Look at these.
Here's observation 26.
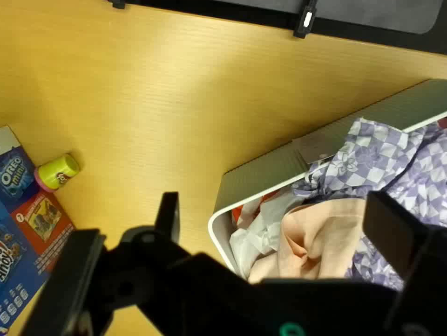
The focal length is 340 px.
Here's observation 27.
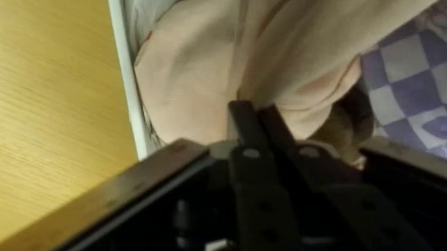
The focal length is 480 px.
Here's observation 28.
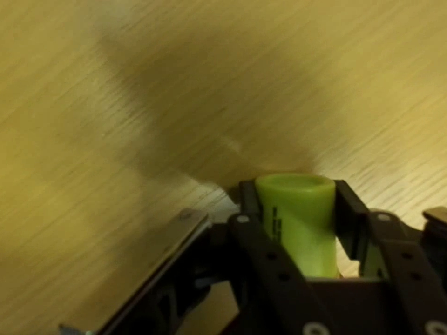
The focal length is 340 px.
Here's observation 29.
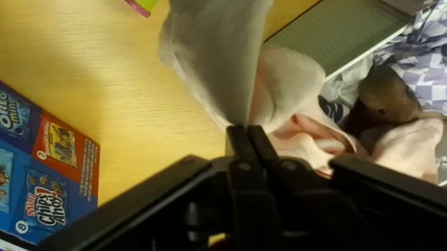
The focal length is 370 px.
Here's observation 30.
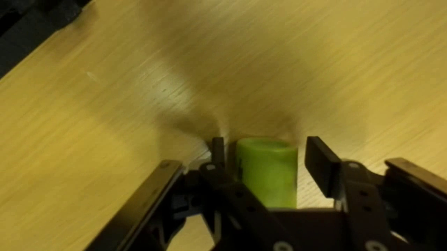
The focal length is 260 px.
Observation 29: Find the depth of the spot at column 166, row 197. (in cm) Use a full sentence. The z-distance from the camera to the spot at column 166, row 197 is 10.7 centimetres.
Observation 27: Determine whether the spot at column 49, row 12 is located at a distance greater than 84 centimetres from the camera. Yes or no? no
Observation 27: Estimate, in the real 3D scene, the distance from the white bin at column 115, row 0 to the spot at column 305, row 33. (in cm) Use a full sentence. The direct distance between the white bin at column 115, row 0 and the spot at column 305, row 33 works out to 9.9 centimetres.
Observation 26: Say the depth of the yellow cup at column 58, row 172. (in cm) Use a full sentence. The distance from the camera to the yellow cup at column 58, row 172 is 55.6 centimetres.
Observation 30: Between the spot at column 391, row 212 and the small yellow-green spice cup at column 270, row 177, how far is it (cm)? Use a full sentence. The actual distance between the small yellow-green spice cup at column 270, row 177 and the spot at column 391, row 212 is close to 6.2 centimetres.
